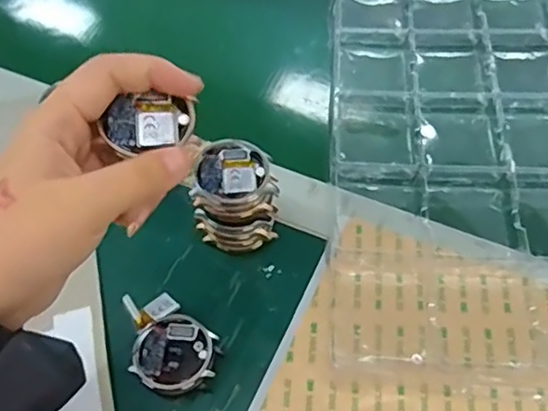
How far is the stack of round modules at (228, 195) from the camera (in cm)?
37.4
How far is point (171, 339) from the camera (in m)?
0.34
